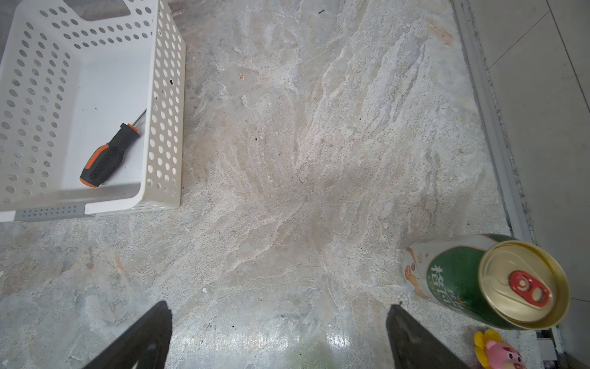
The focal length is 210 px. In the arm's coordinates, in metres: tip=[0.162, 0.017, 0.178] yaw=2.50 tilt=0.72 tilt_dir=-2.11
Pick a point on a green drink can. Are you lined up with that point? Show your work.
Green drink can: at (472, 280)
Spot straight below the gripper: (296, 271)
Error right in the image ~ 0.125 m
Error up in the image ~ 0.006 m, after correcting for the viewing angle (in raw pixels, the point is below the landing spot)
Image right, in the arm's axes = (cos(yaw), sin(yaw)) = (cos(2.50), sin(2.50)) = (-0.801, 0.598)
Image up, in the arm's axes = (-sin(yaw), cos(yaw)) = (-0.598, -0.801)
Move = error right * image right + error up * image up = 0.125 * (-0.801, 0.598) + 0.006 * (-0.598, -0.801) = (-0.104, 0.070) m
New position = tip + move = (0.162, 0.017) + (-0.104, 0.070) = (0.058, 0.087) m
Length of the move = sqrt((-0.104)**2 + 0.070**2) = 0.125 m
Lined up (within 0.02 m)? 0.125 >= 0.02, so no
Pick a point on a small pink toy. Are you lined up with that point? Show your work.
Small pink toy: at (498, 351)
Spot straight below the gripper: (296, 271)
Error right in the image ~ 0.209 m
Error up in the image ~ -0.070 m
Image right, in the arm's axes = (cos(yaw), sin(yaw)) = (cos(2.50), sin(2.50)) = (-0.801, 0.598)
Image up, in the arm's axes = (-sin(yaw), cos(yaw)) = (-0.598, -0.801)
Move = error right * image right + error up * image up = 0.209 * (-0.801, 0.598) + (-0.070) * (-0.598, -0.801) = (-0.126, 0.181) m
New position = tip + move = (0.162, 0.017) + (-0.126, 0.181) = (0.036, 0.198) m
Length of the move = sqrt((-0.126)**2 + 0.181**2) = 0.221 m
Lined up (within 0.02 m)? 0.221 >= 0.02, so no
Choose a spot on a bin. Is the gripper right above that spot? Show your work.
Bin: at (164, 111)
Spot straight below the gripper: (296, 271)
Error right in the image ~ -0.168 m
Error up in the image ~ 0.190 m
Image right, in the arm's axes = (cos(yaw), sin(yaw)) = (cos(2.50), sin(2.50)) = (-0.801, 0.598)
Image up, in the arm's axes = (-sin(yaw), cos(yaw)) = (-0.598, -0.801)
Move = error right * image right + error up * image up = -0.168 * (-0.801, 0.598) + 0.190 * (-0.598, -0.801) = (0.021, -0.253) m
New position = tip + move = (0.162, 0.017) + (0.021, -0.253) = (0.183, -0.236) m
Length of the move = sqrt(0.021**2 + (-0.253)**2) = 0.254 m
Lined up (within 0.02 m)? 0.254 >= 0.02, so no
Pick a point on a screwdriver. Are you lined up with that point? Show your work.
Screwdriver: at (108, 156)
Spot straight below the gripper: (296, 271)
Error right in the image ~ -0.271 m
Error up in the image ~ 0.150 m
Image right, in the arm's axes = (cos(yaw), sin(yaw)) = (cos(2.50), sin(2.50)) = (-0.801, 0.598)
Image up, in the arm's axes = (-sin(yaw), cos(yaw)) = (-0.598, -0.801)
Move = error right * image right + error up * image up = -0.271 * (-0.801, 0.598) + 0.150 * (-0.598, -0.801) = (0.127, -0.282) m
New position = tip + move = (0.162, 0.017) + (0.127, -0.282) = (0.289, -0.265) m
Length of the move = sqrt(0.127**2 + (-0.282)**2) = 0.309 m
Lined up (within 0.02 m)? 0.309 >= 0.02, so no
